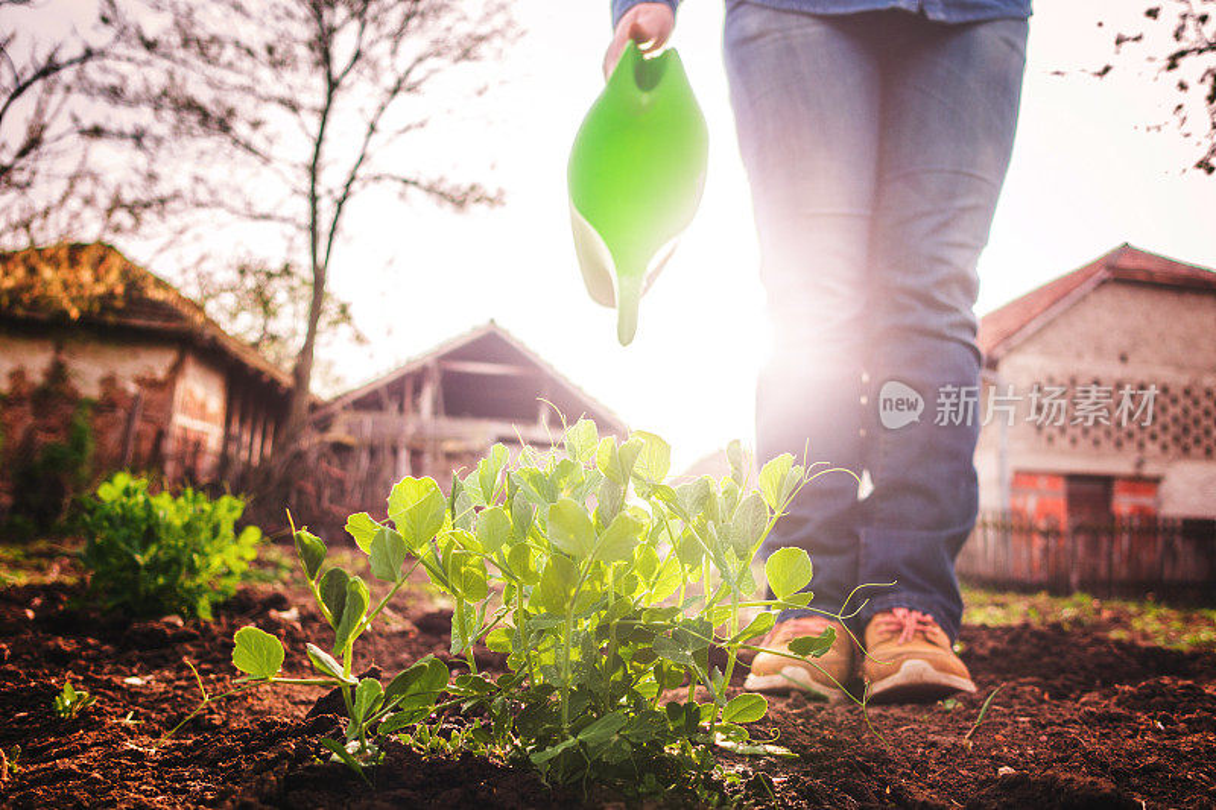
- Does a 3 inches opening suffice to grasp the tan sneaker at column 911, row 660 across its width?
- No.
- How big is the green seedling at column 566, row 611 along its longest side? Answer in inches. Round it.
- 17 inches.
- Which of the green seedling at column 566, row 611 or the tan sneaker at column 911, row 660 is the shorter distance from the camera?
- The green seedling.
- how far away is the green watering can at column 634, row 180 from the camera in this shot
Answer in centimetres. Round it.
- 85 centimetres.
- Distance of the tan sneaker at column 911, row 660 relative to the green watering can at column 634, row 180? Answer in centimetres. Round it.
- 62 centimetres.
